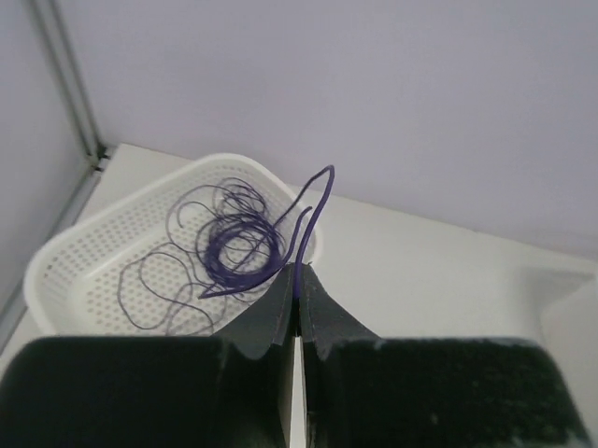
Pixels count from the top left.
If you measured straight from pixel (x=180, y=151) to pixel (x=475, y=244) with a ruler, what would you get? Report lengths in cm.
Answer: I'd say 58.7 centimetres.
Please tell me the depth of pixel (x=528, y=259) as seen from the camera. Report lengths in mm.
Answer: Depth: 730 millimetres.
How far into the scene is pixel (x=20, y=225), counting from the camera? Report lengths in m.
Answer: Depth: 0.516 metres.
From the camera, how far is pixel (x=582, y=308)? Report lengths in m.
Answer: It's about 0.560 metres away.
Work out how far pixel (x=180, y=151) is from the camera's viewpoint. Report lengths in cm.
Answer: Depth: 65.6 centimetres.
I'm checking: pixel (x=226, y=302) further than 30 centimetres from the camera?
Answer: yes
